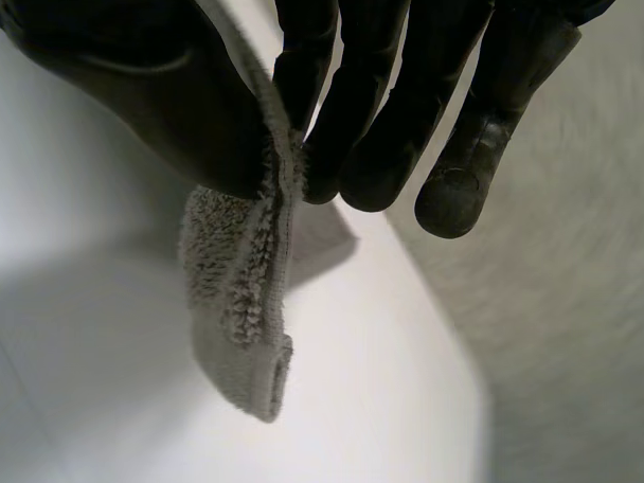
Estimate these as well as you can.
Depth of the spot at (494, 318) from the viewer? No need to be exact. 62 centimetres
Along the camera's optical axis, how much farther is the spot at (546, 303) than the spot at (613, 45)? No need to be exact. 9 centimetres
Is the spot at (471, 383) more than 30 centimetres from where the picture was taken? Yes
depth of the spot at (93, 397)
No need to be exact. 18 centimetres
How far are the spot at (19, 312) and the spot at (613, 45) from each other? No need to be exact. 64 centimetres
Estimate the distance that separates the spot at (471, 383) and the spot at (494, 318). No need to be exact. 10 centimetres
Which one is less deep in the scene, the spot at (19, 312) or the spot at (186, 429)? The spot at (19, 312)
